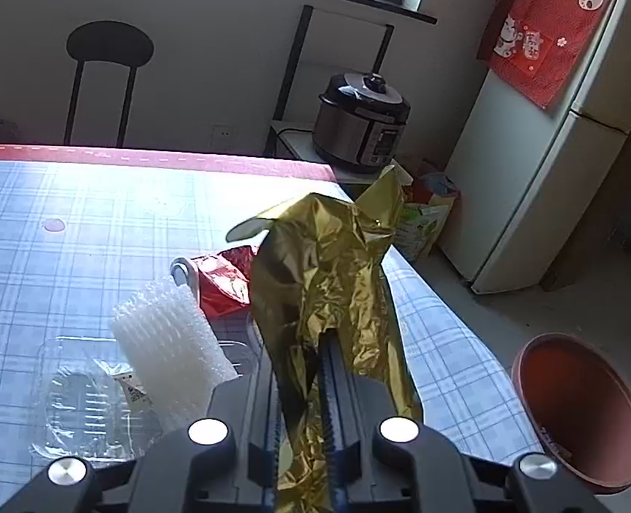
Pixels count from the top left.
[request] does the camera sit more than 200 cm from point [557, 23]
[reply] no
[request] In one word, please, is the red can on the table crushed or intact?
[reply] Crushed
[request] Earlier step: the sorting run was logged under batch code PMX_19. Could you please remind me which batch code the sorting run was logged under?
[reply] The sorting run was logged under batch code PMX_19.
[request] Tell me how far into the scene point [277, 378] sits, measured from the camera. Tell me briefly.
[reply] Point [277, 378] has a depth from the camera of 10.3 cm.
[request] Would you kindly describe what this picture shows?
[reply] A black gripper holds a crinkled gold foil wrapper over a table with a blue checked cloth, where a red can, white bubble wrap and a clear plastic container lie, with a cooker, a fridge and a bin in the room beyond.
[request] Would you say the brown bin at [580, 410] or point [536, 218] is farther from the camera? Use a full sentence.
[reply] Between point [536, 218] and the brown bin at [580, 410], the one that lies farther from the camera is point [536, 218].
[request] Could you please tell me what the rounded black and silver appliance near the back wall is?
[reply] An electric pressure cooker
